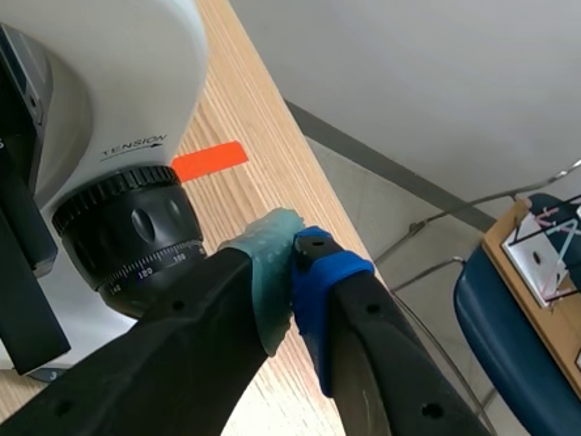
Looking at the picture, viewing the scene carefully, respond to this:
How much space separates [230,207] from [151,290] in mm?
201

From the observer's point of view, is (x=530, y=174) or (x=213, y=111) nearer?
(x=213, y=111)

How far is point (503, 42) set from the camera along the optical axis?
3.388 feet

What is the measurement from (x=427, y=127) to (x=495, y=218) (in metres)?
0.45

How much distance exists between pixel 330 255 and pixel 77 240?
0.14m

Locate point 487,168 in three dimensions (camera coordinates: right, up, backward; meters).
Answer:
(0.540, 0.137, -1.366)

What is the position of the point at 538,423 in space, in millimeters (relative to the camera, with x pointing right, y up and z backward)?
(461, -383, -897)

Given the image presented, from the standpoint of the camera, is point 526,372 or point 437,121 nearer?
point 526,372

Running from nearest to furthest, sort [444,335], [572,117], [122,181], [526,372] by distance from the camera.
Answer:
[122,181]
[526,372]
[572,117]
[444,335]

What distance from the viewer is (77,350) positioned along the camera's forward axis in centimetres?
27.9

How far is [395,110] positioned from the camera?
1.29 metres

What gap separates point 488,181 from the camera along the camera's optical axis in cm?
140.3

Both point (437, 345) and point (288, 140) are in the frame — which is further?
point (437, 345)

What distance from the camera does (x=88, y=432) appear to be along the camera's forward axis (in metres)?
0.06

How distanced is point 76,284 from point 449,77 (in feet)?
3.46

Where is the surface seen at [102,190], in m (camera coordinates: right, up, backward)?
(-0.074, 0.011, -0.210)

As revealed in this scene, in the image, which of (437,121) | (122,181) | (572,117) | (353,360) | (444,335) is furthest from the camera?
(444,335)

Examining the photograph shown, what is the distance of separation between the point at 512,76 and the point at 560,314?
52.6 cm

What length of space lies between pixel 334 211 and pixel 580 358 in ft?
2.63

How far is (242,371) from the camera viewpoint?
0.351 feet

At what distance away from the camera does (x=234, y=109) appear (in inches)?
17.45

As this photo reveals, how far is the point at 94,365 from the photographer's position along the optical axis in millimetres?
74

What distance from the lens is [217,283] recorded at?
3.84 inches
